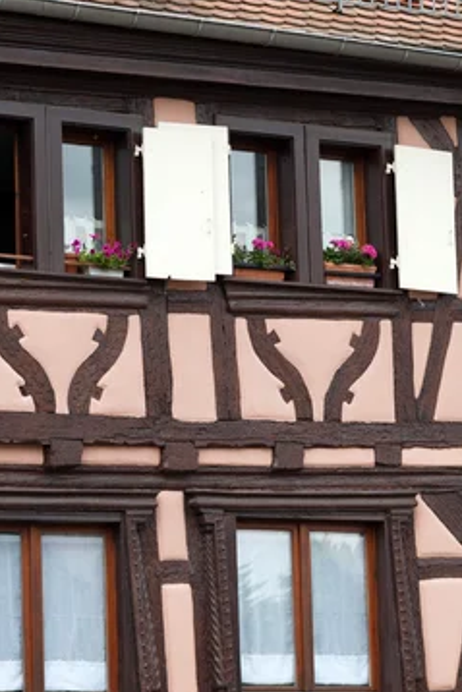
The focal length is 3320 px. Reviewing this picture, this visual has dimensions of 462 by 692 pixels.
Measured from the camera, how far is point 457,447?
21.3 m

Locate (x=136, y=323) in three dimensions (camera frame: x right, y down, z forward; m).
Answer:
(-0.58, -0.14, 20.23)

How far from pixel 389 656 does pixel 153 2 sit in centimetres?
434

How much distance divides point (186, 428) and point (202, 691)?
1604 mm

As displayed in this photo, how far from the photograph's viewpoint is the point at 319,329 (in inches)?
822

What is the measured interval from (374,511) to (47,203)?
288cm

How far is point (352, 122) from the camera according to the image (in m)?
21.5

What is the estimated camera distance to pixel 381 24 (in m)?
21.5

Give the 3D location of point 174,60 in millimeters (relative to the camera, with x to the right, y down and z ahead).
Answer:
(-348, -1771, 20626)

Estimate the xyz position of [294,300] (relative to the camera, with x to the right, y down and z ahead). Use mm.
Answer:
(400, -285, 20824)

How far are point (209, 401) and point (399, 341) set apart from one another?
1485mm

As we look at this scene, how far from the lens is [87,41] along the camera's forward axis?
20291 mm

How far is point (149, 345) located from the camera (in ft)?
66.5

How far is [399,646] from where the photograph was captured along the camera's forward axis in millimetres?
20733

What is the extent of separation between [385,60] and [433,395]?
216 cm

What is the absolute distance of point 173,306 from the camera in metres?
20.4

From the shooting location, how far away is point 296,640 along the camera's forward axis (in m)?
20.6

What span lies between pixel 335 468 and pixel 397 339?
3.22ft
